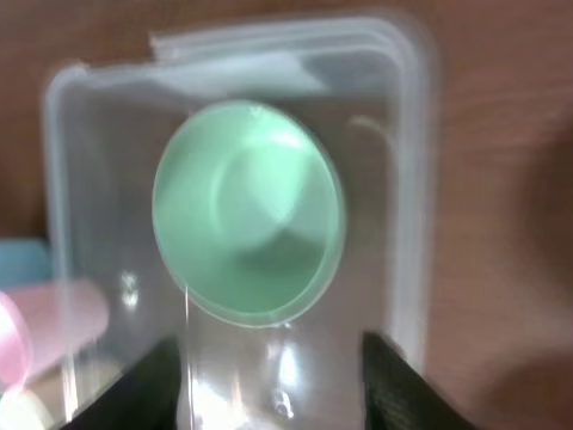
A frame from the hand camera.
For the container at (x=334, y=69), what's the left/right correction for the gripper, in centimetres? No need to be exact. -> Right: 3 cm.
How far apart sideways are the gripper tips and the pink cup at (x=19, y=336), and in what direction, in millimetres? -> Left: 181 mm.
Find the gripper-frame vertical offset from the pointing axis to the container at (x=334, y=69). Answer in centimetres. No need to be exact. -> Up: 6 cm.
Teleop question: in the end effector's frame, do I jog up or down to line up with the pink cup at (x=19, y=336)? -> Down.
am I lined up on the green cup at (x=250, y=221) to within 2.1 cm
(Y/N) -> N.
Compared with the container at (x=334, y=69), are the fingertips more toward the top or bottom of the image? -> Bottom.
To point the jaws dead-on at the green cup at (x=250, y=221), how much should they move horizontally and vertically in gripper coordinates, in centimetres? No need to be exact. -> Left: 1 cm, then down: 4 cm.
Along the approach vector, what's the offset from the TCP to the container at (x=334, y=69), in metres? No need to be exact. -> 0.09 m.
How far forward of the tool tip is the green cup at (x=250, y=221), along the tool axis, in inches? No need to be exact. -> 7 in.
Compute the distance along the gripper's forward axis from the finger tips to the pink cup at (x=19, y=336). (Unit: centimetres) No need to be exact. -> 15 cm.
